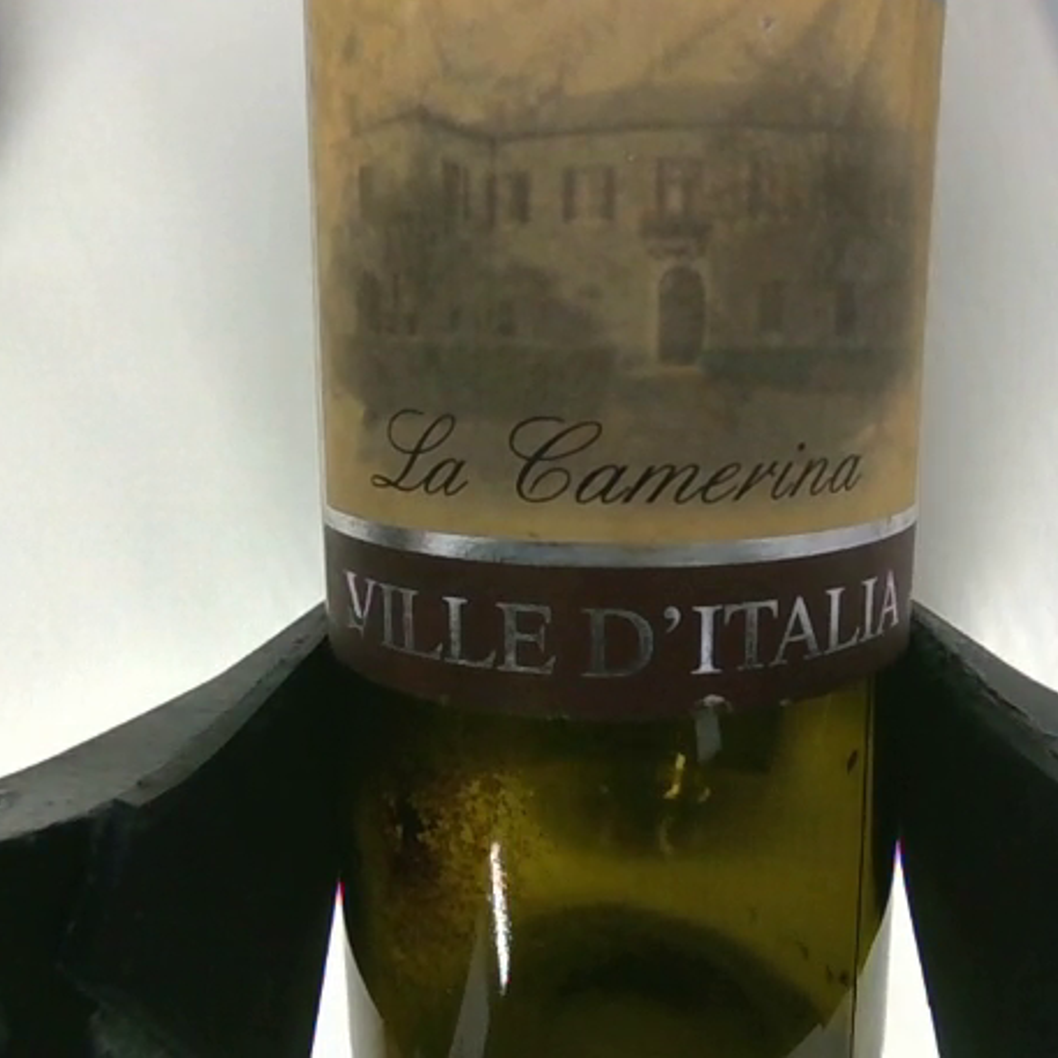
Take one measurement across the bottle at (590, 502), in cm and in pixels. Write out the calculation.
Actual size ~ 6.6 cm
Endpoints: (325, 502), (913, 502)
Size in pixels = 913 - 325 = 588 px
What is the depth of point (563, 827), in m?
0.100
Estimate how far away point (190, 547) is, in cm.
18.5
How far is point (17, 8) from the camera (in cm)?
16.9
